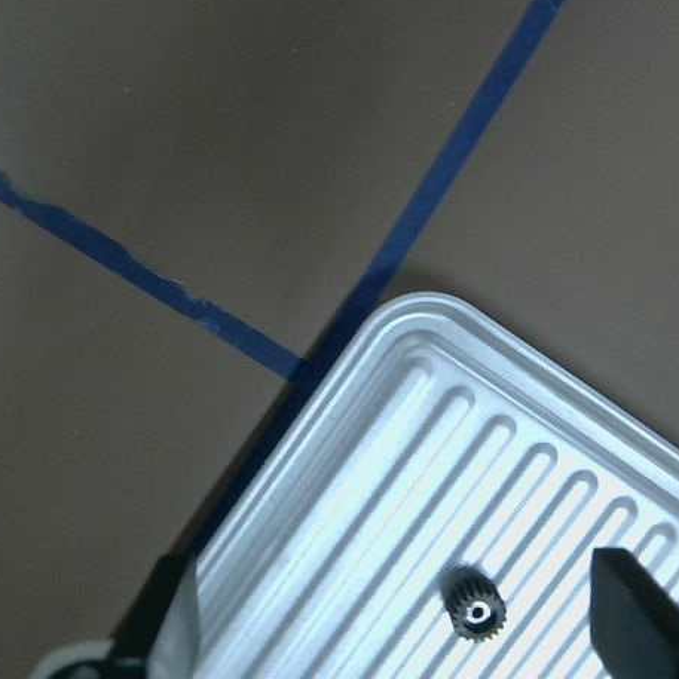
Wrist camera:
Give me the position of the small toothed steel gear, taking the gripper's closed fingertip point as the reference, in centimetres along the camera axes (x right, y up, z backward). [4.0, -5.1, -10.1]
